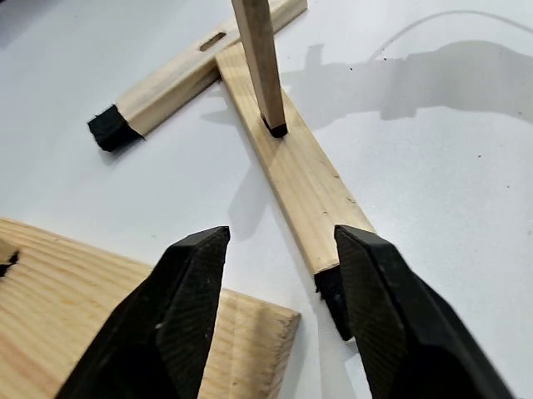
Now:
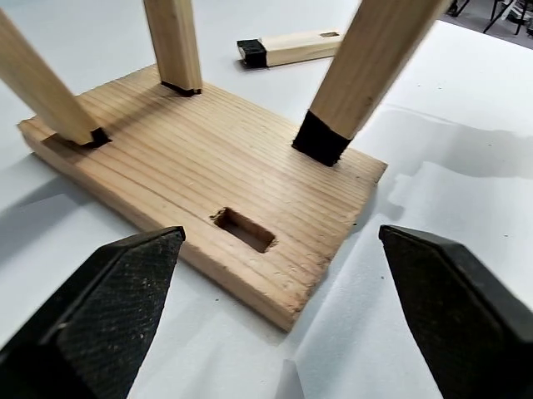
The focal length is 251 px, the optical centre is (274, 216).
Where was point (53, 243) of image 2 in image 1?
out of view
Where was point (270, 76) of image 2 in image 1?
[147, 150]
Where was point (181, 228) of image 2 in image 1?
on the gripper
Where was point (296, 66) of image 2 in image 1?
[181, 113]
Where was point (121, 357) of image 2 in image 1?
on the gripper
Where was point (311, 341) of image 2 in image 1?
out of view
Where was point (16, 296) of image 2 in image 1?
out of view
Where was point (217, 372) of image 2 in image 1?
out of view
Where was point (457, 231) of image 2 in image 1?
out of view
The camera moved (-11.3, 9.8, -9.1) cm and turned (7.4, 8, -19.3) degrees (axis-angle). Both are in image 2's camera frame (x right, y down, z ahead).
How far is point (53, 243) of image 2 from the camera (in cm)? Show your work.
In image 1: out of view, so can't triangulate
Depth by eye ≈ 15.5 cm
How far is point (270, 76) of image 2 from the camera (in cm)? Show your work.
In image 1: (147, 150)
Lens distortion: small
Corrected for the turn = (147, 150) rotated by (-7.4, -8, 19.3) degrees = (132, 134)
Shift in x = 132 - 270 = -138 px
Pixels from centre = 132 - 274 = -142 px
Depth = (focal length · move right - pixels from centre · move ahead) / shift = (251 · (-11.3) - (-142) · (-9.1)) / (-138) = (-2836.3 - 1292.2) / (-138) = -4128.5 / (-138) = 29.9 cm
